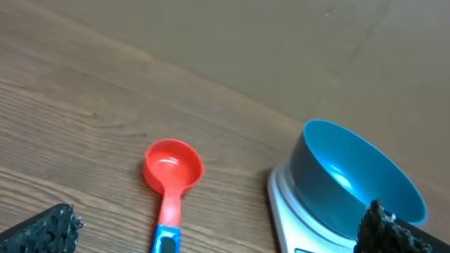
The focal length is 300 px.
For the white scale at (x=317, y=251), give the up-or-down offset from the gripper's boresight in the wrist image.
Just 0.203 meters down.
Is the gripper going to be short of the blue bowl at (x=345, y=175) even after moving 0.2 meters in the direction it points? Return a boolean.
True
Quick one: lateral offset from the jaws to the red measuring scoop at (x=174, y=166)?
For the red measuring scoop at (x=174, y=166): 0.055 meters left.
